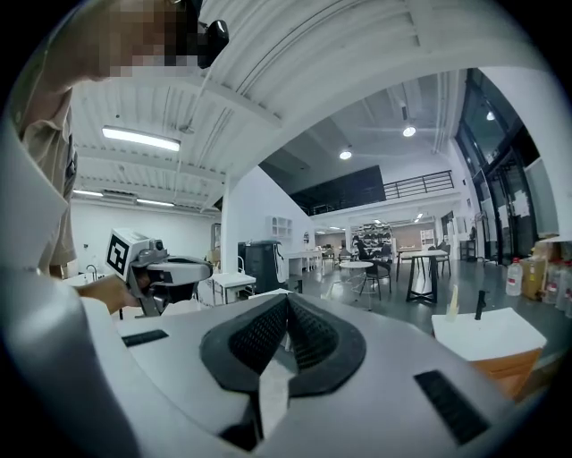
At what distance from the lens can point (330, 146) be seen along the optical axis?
6.58 m

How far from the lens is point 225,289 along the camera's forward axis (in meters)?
1.60

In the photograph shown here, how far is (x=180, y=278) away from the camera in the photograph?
0.17 metres

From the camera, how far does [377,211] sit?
18.812 feet

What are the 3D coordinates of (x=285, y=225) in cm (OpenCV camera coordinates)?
(-8.5, -2.4, 462.9)

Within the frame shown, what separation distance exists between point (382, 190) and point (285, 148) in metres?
5.67

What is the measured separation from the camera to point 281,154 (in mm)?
7327

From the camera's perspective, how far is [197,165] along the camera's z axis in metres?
2.41

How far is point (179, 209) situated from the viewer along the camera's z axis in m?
4.18

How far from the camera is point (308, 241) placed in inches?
225.84

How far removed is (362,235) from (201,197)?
727.2cm

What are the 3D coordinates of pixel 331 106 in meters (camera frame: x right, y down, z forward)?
(0.462, -1.293, 1.116)

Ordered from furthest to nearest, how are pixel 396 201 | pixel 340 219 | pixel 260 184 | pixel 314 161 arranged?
pixel 314 161 → pixel 340 219 → pixel 396 201 → pixel 260 184

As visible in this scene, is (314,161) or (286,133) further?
(314,161)

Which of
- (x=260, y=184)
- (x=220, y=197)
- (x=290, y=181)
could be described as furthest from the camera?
(x=290, y=181)

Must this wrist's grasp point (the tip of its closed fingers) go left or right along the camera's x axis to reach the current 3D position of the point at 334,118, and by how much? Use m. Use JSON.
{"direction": "right", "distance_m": 2.059}

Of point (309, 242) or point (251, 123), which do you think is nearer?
point (251, 123)

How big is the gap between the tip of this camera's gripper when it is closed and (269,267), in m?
2.47

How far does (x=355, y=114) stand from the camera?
4.37 m

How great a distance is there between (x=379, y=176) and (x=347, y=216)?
2781mm

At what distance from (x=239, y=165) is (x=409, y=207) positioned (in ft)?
22.39

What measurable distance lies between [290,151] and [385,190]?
18.311ft

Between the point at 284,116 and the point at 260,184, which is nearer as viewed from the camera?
the point at 284,116

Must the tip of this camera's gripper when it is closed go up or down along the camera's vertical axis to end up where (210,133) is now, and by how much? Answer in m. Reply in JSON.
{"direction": "up", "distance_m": 1.488}

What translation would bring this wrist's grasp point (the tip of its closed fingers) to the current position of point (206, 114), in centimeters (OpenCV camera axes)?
(-107.4, -154.2, 121.1)

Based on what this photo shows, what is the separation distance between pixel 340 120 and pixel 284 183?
613.4cm

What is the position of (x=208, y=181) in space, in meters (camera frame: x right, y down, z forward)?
(-2.041, -1.170, 3.070)
